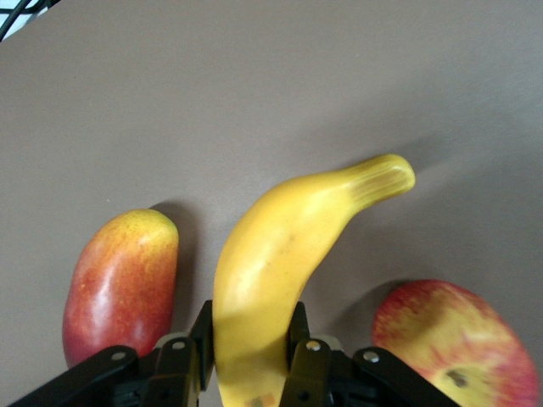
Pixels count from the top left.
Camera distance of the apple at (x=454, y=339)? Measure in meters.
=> 0.144m
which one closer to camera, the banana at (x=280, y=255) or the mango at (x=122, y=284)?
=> the banana
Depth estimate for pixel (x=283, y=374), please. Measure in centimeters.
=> 13.6cm
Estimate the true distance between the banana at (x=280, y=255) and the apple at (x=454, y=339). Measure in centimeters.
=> 8.7cm
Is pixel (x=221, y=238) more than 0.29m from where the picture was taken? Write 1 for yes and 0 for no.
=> 0
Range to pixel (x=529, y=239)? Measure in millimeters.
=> 193mm
